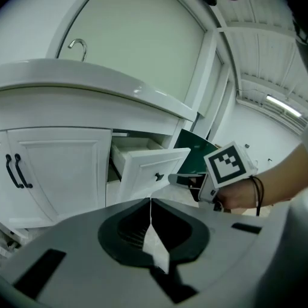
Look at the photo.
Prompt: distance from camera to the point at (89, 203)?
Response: 32.8 cm

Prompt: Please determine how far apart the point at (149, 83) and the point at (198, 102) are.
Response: 85.7 cm

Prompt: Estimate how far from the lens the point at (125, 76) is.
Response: 16.0 cm

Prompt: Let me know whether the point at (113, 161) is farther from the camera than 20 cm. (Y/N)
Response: Y

